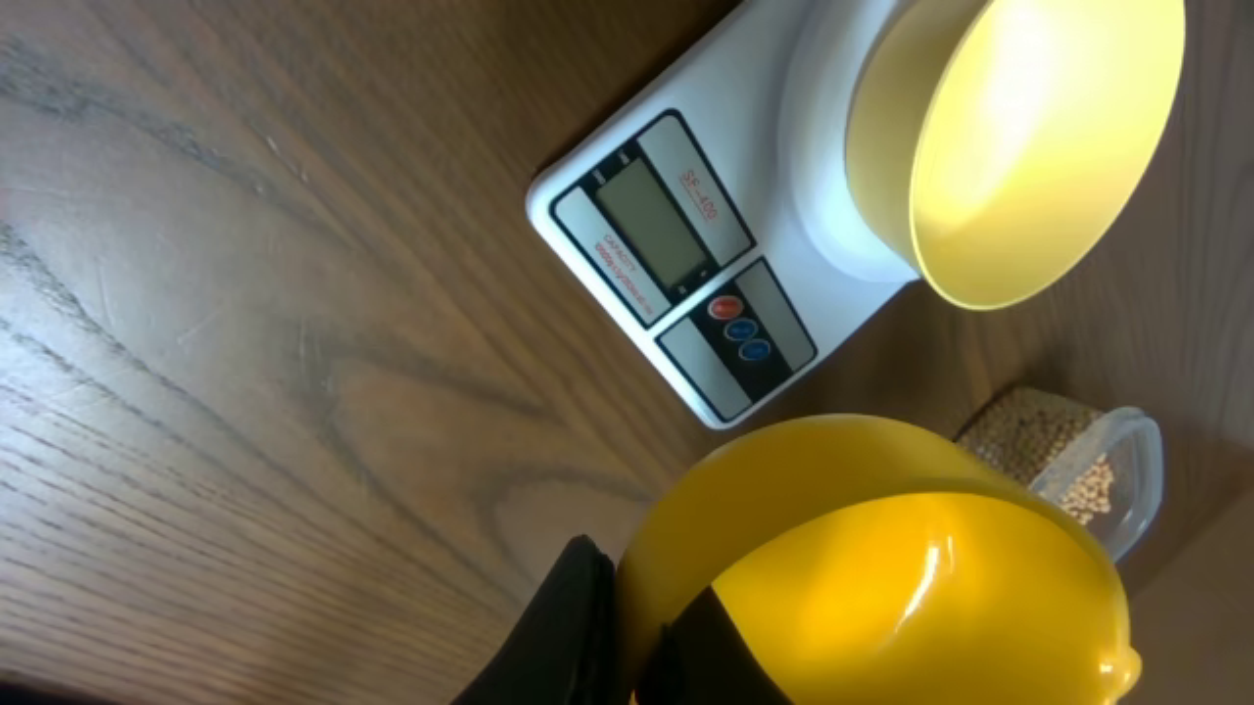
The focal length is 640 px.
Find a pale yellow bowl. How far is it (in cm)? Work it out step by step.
Location: (1015, 91)
Endpoints: (847, 154), (1153, 154)
Size in pixels = 1153 − 847 = 306 px
Real size ≈ 11.4 cm
Distance from the camera = focal length × real size ÷ size in pixels = 640 × 11.4 ÷ 306 = 23.8 cm
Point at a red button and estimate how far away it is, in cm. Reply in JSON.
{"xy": [725, 306], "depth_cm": 26.3}
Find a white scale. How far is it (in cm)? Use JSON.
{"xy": [694, 212], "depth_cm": 23.4}
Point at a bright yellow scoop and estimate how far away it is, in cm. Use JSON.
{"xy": [916, 586], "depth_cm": 10.5}
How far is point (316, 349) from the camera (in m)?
0.22
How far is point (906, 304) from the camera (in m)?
0.34
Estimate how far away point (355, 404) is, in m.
0.23
